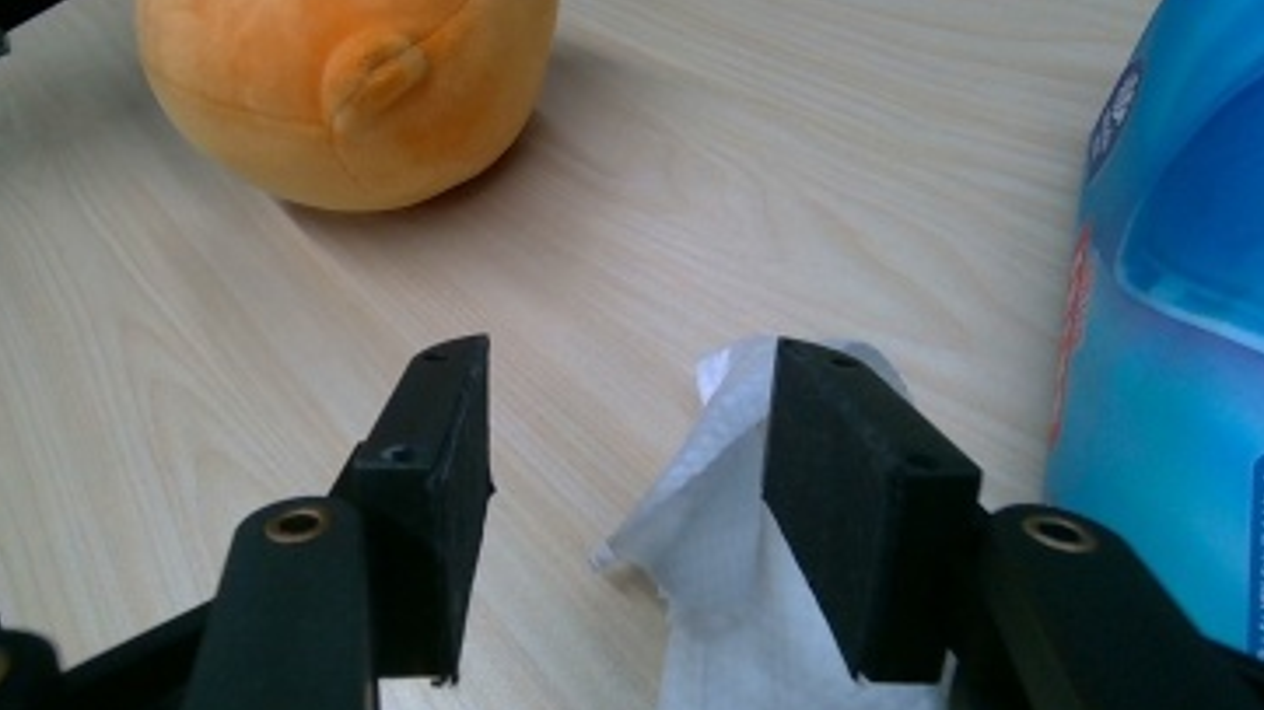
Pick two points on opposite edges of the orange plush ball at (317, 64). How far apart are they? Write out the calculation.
Real size ≈ 12.0 cm
Edges: (145, 64), (544, 64)
Size in the image = 544 − 145 = 399 px
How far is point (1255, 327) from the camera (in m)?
0.109
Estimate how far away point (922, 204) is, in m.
0.223
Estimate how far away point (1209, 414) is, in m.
0.106
